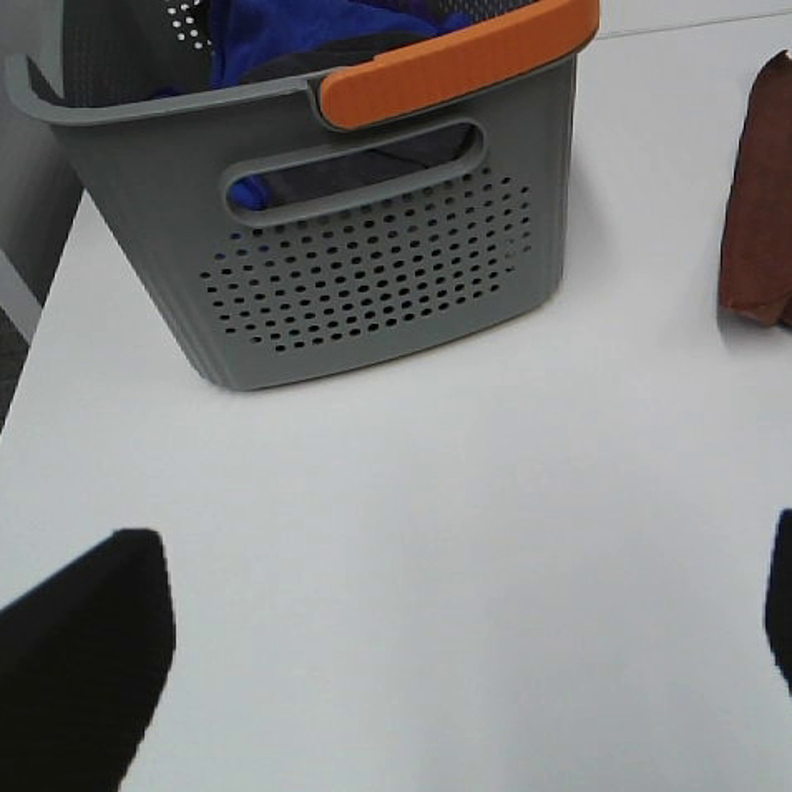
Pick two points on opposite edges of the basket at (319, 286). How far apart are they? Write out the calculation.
True size: about 23.0 cm
Opposite edges: (92, 195), (565, 195)
Apparent size = 565 - 92 = 473 px
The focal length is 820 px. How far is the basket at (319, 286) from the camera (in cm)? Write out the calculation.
Distance = focal length * true size / apparent size = 820 * 23.0 / 473 = 39.9 cm
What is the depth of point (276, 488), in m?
0.432
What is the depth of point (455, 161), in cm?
38.9
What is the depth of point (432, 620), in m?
0.378
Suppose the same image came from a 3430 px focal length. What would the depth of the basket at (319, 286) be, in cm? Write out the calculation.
Distance = focal length * true size / apparent size = 3430 * 23.0 / 473 = 166.8 cm
